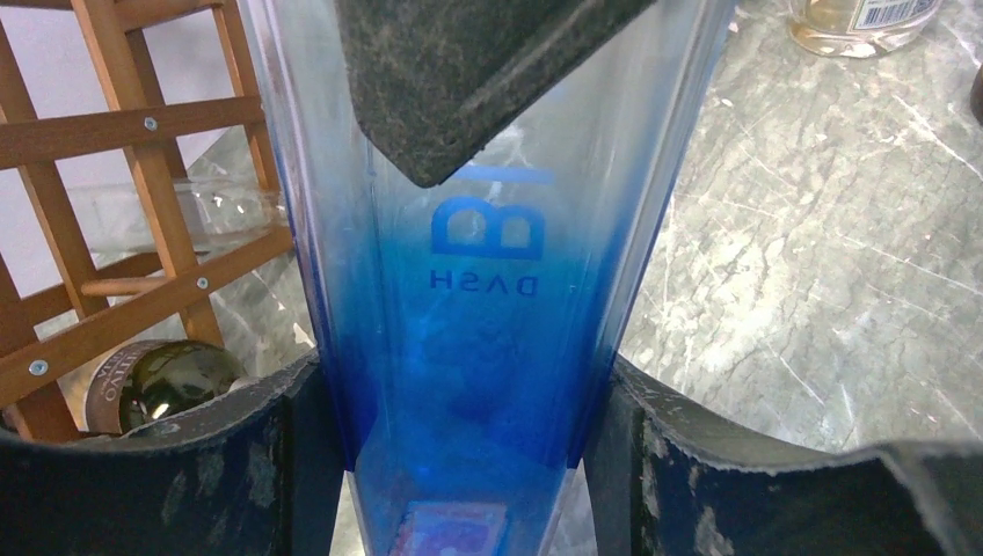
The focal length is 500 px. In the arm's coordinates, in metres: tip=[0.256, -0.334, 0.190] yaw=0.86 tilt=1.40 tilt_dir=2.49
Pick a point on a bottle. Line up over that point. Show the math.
Bottle: at (840, 28)
Where the gripper would land: (469, 339)
Gap right in the picture ≈ 0.202 m
Gap up in the picture ≈ 0.249 m
Picture right, in the arm's axes = (cos(yaw), sin(yaw)) = (cos(0.86), sin(0.86)) = (0.652, 0.758)
Picture up, in the arm's axes = (-sin(yaw), cos(yaw)) = (-0.758, 0.652)
Move = gap right · picture right + gap up · picture up = 0.202 · (0.652, 0.758) + 0.249 · (-0.758, 0.652) = (-0.057, 0.315) m
Target = tip + move = (0.256, -0.334) + (-0.057, 0.315) = (0.199, -0.019) m
Distance to move = √((-0.057)² + 0.315²) = 0.320 m
Lined up before the move (within 0.02 m)? 0.320 ≥ 0.02, so no
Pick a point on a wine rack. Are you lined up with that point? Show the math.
Wine rack: at (142, 124)
Where the gripper would land: (469, 339)
Gap right in the picture ≈ -0.223 m
Gap up in the picture ≈ 0.171 m
Picture right, in the arm's axes = (cos(yaw), sin(yaw)) = (cos(0.86), sin(0.86)) = (0.652, 0.758)
Picture up, in the arm's axes = (-sin(yaw), cos(yaw)) = (-0.758, 0.652)
Move = gap right · picture right + gap up · picture up = -0.223 · (0.652, 0.758) + 0.171 · (-0.758, 0.652) = (-0.275, -0.058) m
Target = tip + move = (0.256, -0.334) + (-0.275, -0.058) = (-0.019, -0.392) m
Distance to move = √((-0.275)² + (-0.058)²) = 0.281 m
Lined up (within 0.02 m)? 0.281 ≥ 0.02, so no
